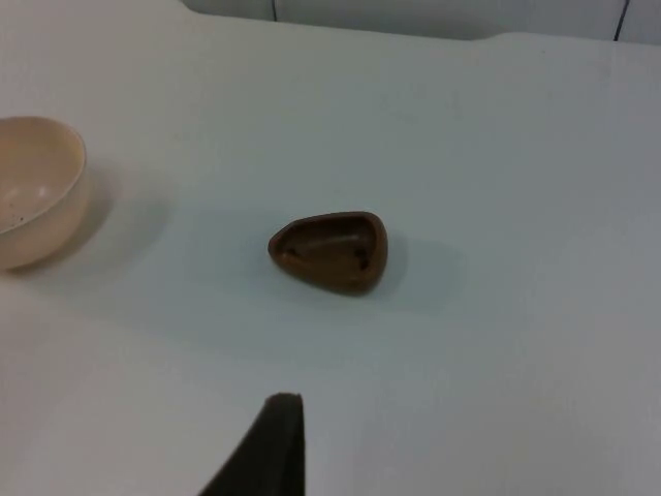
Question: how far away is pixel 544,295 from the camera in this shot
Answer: around 18.9 inches

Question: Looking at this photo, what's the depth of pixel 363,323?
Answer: around 18.6 inches

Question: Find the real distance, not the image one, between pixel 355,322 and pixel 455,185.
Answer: around 6.8 inches

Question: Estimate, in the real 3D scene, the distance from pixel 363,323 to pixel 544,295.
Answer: around 5.5 inches

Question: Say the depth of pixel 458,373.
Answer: around 17.4 inches

